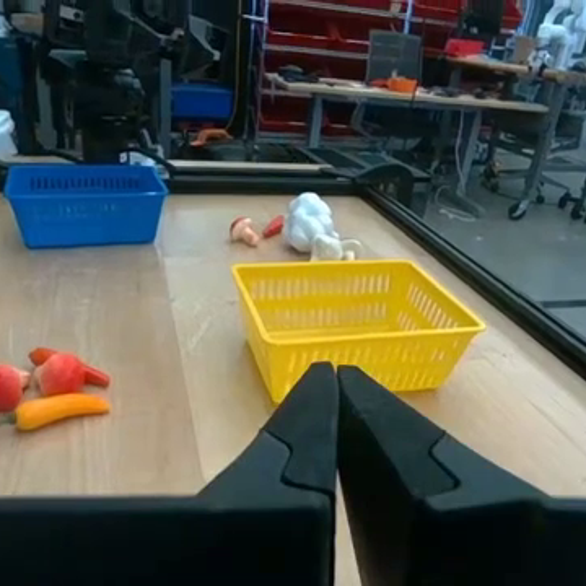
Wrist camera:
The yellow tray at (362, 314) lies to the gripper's right.
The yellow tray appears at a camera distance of 0.432 meters.
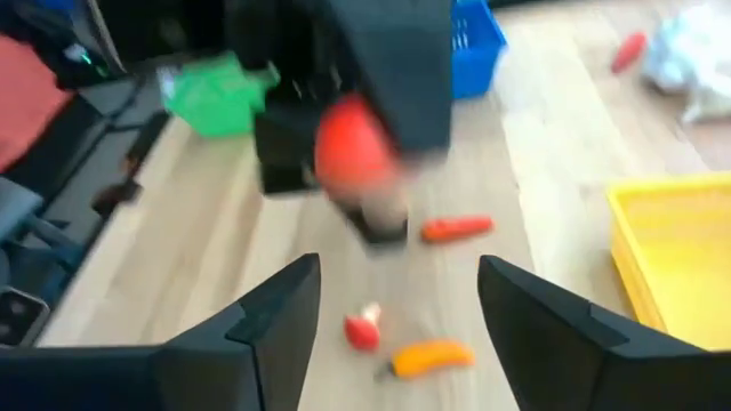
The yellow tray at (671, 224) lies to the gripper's right.
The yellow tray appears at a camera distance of 0.235 meters.
